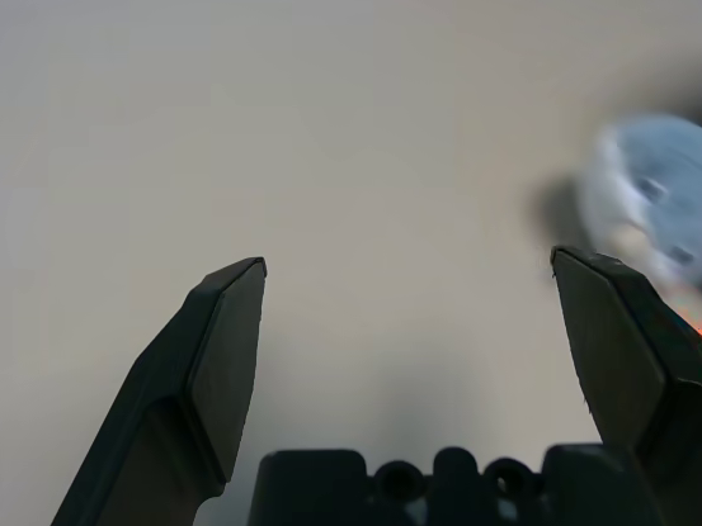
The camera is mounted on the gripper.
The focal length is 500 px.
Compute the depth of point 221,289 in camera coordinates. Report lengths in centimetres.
Looks like 10.5 centimetres.
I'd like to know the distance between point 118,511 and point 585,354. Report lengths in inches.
Somewhere around 3.5 inches.
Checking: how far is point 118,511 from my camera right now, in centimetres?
The depth is 6.9 centimetres.
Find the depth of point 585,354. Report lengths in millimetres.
Around 104 millimetres.
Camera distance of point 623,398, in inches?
3.4 inches or so.
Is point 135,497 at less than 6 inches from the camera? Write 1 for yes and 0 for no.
1
